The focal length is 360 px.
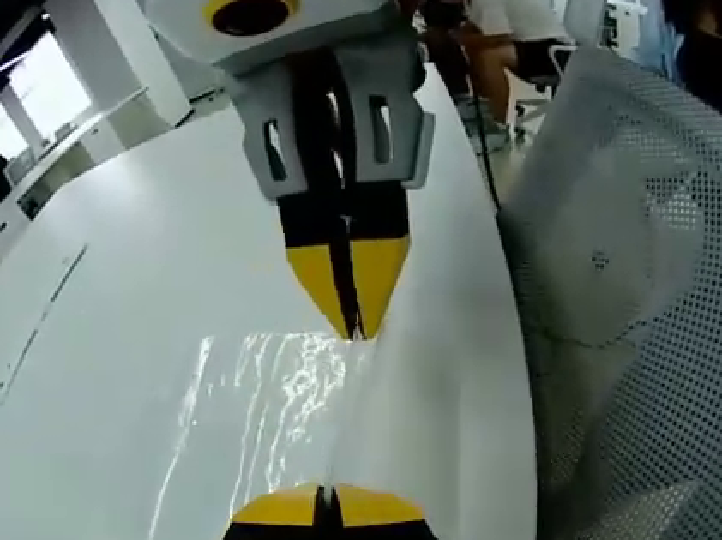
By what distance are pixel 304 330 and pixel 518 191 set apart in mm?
208

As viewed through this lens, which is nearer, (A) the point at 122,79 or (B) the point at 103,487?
(B) the point at 103,487

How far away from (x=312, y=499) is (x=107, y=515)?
221mm

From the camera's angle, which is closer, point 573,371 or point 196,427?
point 573,371

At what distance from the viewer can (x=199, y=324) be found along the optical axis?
0.935ft

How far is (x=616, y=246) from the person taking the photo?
16.7 cm

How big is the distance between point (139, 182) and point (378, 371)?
629mm

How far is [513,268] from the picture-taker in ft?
0.890

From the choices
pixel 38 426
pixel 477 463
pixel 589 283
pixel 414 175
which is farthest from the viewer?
pixel 38 426

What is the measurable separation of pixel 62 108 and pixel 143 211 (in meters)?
5.443

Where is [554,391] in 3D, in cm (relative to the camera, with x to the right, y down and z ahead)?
(11.7, 6.7, 18.6)

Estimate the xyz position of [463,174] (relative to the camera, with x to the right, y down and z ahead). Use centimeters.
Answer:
(10.5, -9.9, 35.1)

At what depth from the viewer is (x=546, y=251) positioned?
23.4 centimetres

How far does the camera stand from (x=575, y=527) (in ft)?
0.409

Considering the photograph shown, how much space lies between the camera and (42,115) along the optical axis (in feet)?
11.323

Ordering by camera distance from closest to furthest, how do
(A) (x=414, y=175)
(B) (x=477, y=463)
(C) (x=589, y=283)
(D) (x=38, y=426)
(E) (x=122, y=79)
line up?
(A) (x=414, y=175)
(B) (x=477, y=463)
(C) (x=589, y=283)
(D) (x=38, y=426)
(E) (x=122, y=79)

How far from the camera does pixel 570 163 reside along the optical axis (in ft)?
0.699

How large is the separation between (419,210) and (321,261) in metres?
0.186

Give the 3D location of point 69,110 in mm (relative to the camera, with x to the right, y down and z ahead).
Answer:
(-4011, -2505, 3585)

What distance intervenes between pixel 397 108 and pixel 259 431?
0.642ft

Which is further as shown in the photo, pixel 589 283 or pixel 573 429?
pixel 589 283

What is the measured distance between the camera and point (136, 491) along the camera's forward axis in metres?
0.184

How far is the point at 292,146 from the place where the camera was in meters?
0.148
